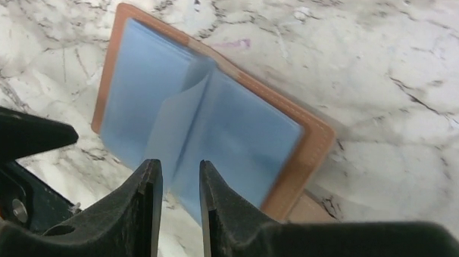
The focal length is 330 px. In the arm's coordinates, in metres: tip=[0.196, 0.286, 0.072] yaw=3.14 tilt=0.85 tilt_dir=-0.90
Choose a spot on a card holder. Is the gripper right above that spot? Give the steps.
Card holder: pixel (185, 111)
Spot straight below the gripper: (235, 139)
Gap right in the picture ≈ -0.030 m
Gap up in the picture ≈ 0.014 m
Picture right, in the arm's axes = (cos(yaw), sin(yaw)) = (cos(3.14), sin(3.14)) = (-1.000, 0.002)
Picture up, in the arm's axes = (-sin(yaw), cos(yaw)) = (-0.002, -1.000)
Move = gap right * picture right + gap up * picture up = -0.030 * (-1.000, 0.002) + 0.014 * (-0.002, -1.000) = (0.030, -0.014) m
Target = tip + move = (0.196, 0.286) + (0.030, -0.014) = (0.226, 0.272) m
Length of the move = sqrt(0.030^2 + (-0.014)^2) = 0.033 m
Lined up (within 0.02 m)? 0.033 >= 0.02, so no
